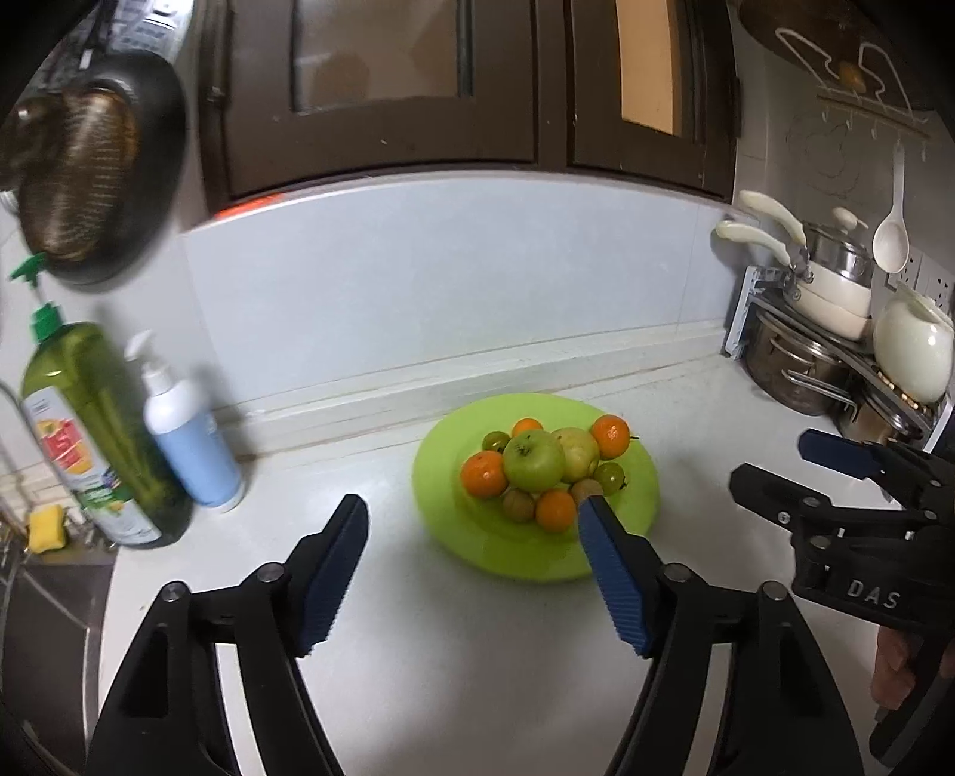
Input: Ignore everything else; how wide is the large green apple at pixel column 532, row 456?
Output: about 4.8 cm
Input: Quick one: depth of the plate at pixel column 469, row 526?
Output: about 28.0 cm
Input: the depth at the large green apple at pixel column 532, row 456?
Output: about 27.1 cm
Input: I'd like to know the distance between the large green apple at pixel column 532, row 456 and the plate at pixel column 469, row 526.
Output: about 7.5 cm
